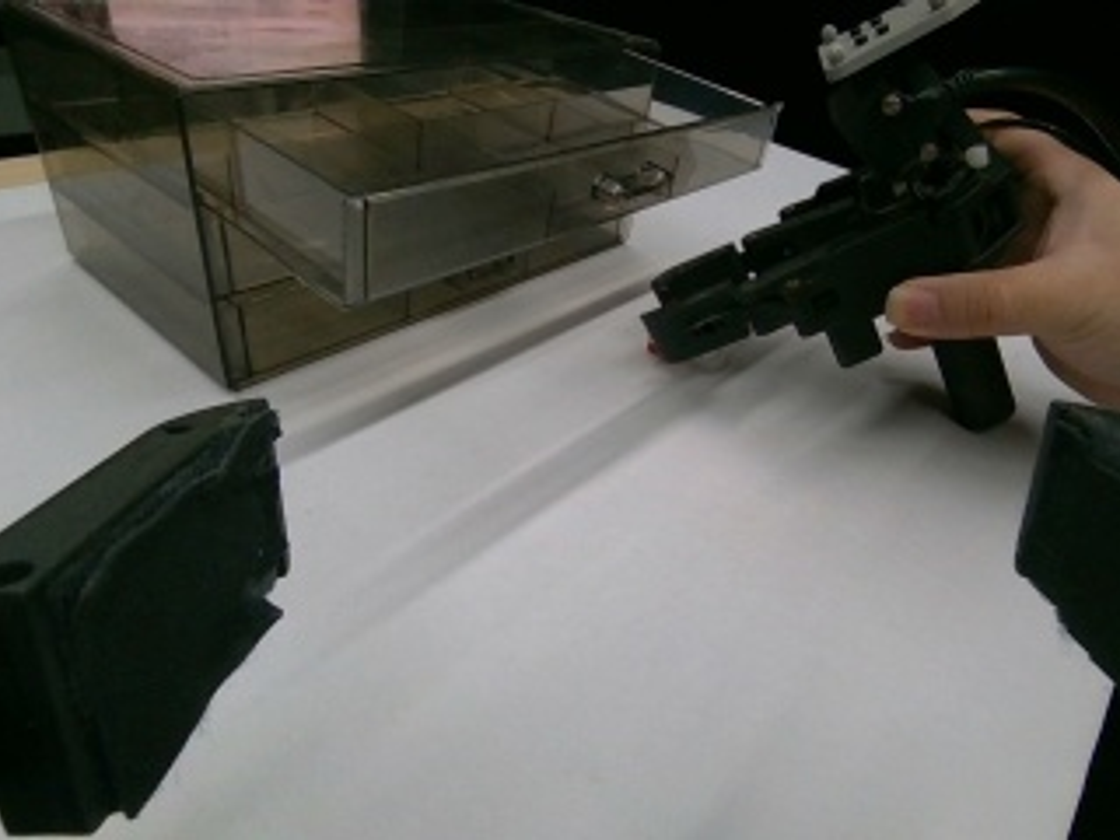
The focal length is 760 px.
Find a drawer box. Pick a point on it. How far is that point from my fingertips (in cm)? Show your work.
Where the fingertips would meet: at (667, 470), depth ~ 11.4 cm
Drawer box: at (337, 201), depth ~ 19.6 cm
Forward = object depth - fingertip depth = 19.6 - 11.4 = 8.2 cm
Right of the fingertips ~ -7.8 cm
Down from the fingertips ~ -6.4 cm
Total distance = sqrt(forward**2 + right**2 + down**2) = sqrt(8.2**2 + (-7.8)**2 + (-6.4)**2) = 13.0 cm
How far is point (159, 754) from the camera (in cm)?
7.3
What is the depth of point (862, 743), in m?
0.197
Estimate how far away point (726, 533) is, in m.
0.253
